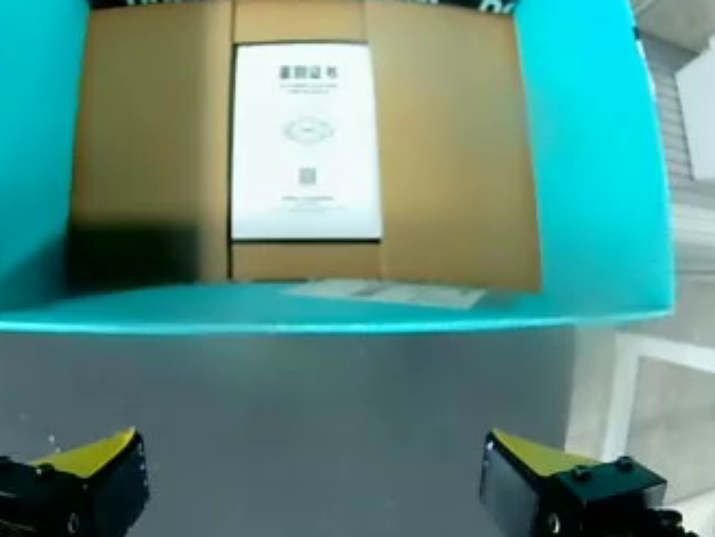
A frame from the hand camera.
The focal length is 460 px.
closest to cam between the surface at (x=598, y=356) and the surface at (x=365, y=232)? the surface at (x=365, y=232)
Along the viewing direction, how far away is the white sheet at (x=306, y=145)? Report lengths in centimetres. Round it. 35 centimetres
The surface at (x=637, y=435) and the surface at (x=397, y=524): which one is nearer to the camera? the surface at (x=397, y=524)
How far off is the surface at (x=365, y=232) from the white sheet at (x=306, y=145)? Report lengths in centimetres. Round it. 8 centimetres
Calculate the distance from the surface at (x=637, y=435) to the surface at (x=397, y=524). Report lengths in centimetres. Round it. 112 centimetres
